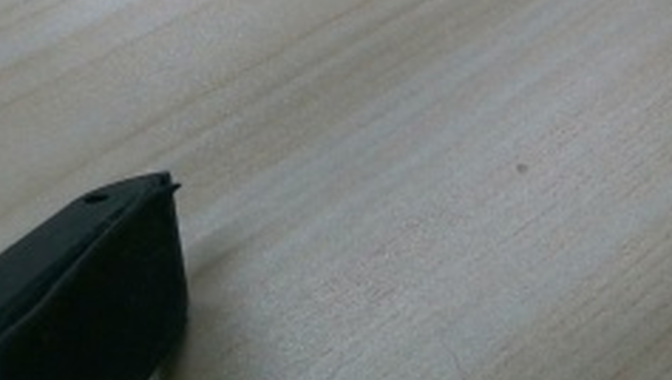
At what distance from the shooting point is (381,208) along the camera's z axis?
10.6cm

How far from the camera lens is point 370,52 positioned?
4.69 inches

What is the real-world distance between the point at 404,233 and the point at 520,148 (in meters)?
0.026

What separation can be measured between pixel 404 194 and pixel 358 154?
0.037 feet

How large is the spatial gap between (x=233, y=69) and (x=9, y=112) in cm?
4.1

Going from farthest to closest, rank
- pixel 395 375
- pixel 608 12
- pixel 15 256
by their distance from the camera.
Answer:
pixel 608 12 → pixel 395 375 → pixel 15 256

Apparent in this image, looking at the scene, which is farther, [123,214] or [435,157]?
[435,157]

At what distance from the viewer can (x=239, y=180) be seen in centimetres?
11.2

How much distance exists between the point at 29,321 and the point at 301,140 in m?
0.059

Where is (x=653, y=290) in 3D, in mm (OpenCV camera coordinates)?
(51, 16, 94)

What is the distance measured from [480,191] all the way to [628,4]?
5.2 centimetres

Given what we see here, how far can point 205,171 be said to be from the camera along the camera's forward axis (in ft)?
0.372

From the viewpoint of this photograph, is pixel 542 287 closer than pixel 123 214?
No

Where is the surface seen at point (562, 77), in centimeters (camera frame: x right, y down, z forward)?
(4.3, -2.1, 11.1)

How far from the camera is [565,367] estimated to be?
0.092 m

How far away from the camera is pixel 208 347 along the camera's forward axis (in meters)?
0.101

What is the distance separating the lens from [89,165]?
0.117 meters

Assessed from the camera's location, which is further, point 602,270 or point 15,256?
point 602,270

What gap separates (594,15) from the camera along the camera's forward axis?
0.116 m

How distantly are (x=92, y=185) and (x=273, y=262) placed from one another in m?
0.036

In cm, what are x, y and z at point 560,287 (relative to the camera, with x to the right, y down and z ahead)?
(3.6, 1.6, 9.7)

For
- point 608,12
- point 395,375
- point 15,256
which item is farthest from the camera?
point 608,12

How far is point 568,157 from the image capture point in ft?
0.344
